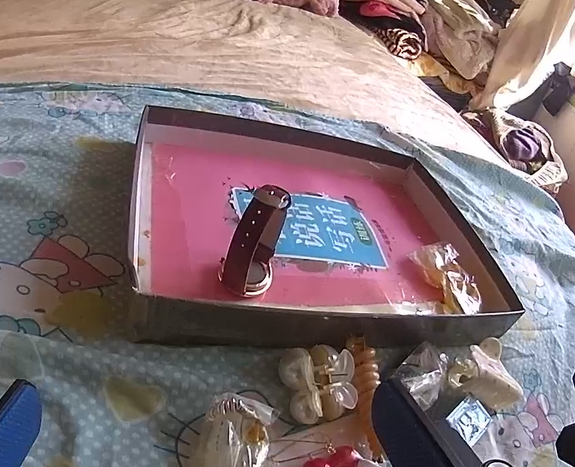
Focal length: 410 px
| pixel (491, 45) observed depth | 161 cm. |
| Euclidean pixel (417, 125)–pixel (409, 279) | 47 cm. |
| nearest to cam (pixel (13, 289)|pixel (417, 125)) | Pixel (13, 289). |
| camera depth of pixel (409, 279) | 33 cm. |
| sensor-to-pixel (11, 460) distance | 7 cm. |
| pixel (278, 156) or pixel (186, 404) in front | Pixel (186, 404). |
